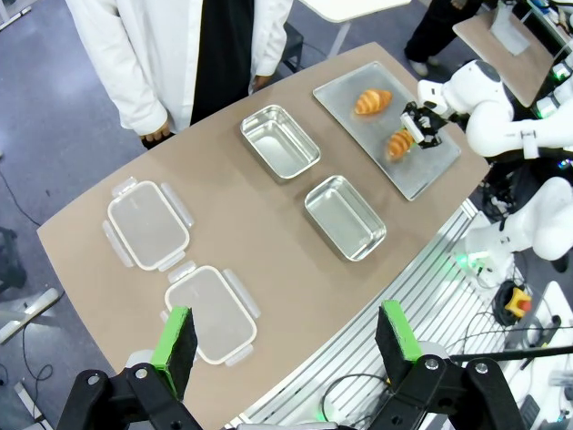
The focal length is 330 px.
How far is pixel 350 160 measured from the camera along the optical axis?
84.2 cm

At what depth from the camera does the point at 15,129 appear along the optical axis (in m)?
1.55

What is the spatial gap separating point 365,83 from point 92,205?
2.761 ft

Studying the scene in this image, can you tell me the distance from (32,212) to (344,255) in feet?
5.57

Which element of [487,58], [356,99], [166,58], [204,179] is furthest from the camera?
[487,58]

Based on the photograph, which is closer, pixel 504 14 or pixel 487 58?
pixel 487 58

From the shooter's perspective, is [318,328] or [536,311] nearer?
[318,328]

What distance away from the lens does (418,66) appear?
2.32 meters

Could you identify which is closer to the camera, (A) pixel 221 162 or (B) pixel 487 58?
(A) pixel 221 162

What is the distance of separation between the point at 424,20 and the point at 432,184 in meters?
1.75

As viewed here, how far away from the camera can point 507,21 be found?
1.60m

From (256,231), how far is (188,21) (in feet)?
1.51

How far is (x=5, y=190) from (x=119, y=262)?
1.54 meters

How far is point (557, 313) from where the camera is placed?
3.120 ft

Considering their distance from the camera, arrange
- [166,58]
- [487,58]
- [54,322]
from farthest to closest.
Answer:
[487,58] > [54,322] > [166,58]

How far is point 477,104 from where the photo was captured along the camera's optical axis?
0.62 metres

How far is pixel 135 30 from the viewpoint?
0.54 meters

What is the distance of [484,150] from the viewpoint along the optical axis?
2.030 feet

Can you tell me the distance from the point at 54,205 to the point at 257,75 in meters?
1.35

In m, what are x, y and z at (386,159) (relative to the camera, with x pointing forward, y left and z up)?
(0.867, -0.272, 0.151)

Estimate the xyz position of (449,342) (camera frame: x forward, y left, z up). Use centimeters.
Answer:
(87.5, -50.3, -39.1)

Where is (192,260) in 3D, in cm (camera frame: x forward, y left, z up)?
(67.8, 20.0, -9.5)

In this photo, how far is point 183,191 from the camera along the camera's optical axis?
2.372 feet
